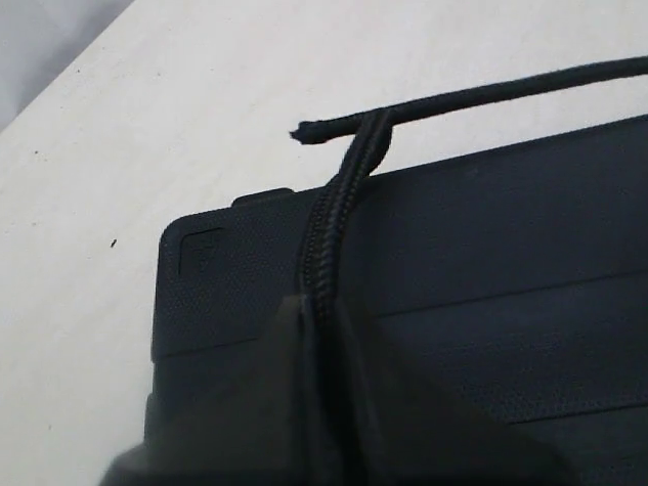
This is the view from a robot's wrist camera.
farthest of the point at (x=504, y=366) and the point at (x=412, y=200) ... the point at (x=412, y=200)
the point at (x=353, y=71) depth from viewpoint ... 32.3 centimetres
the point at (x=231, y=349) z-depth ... 18.7 centimetres
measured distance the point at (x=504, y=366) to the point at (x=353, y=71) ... 22.5 centimetres
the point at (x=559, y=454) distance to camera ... 14.5 centimetres
